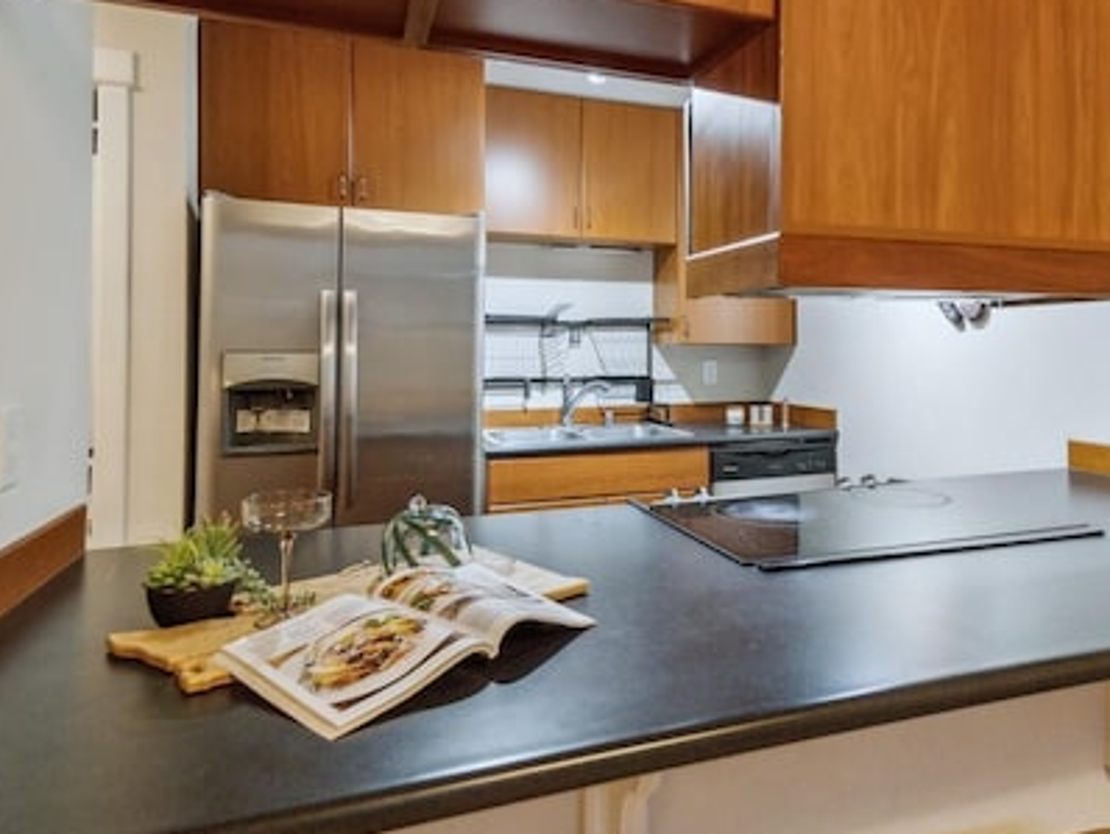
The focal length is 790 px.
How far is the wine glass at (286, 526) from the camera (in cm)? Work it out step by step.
Opposite edges: (327, 492), (278, 615)
Physical size ≈ 18.2 cm
Size in pixels = √((327 − 278)² + (615 − 492)²) = 132 px
Distance = focal length × physical size ÷ size in pixels = 790 × 18.2 ÷ 132 = 108.9 cm
